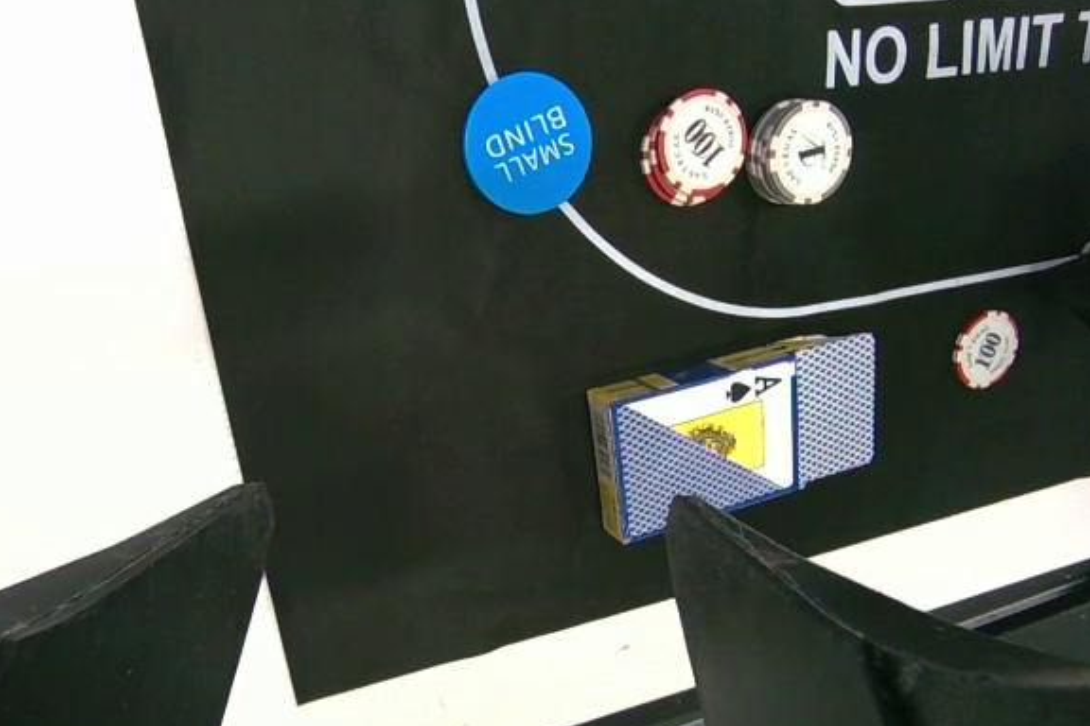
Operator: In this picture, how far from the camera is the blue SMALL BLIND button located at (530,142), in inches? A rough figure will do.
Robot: 11
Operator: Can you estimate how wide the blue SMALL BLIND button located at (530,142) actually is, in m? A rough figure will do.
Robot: 0.05
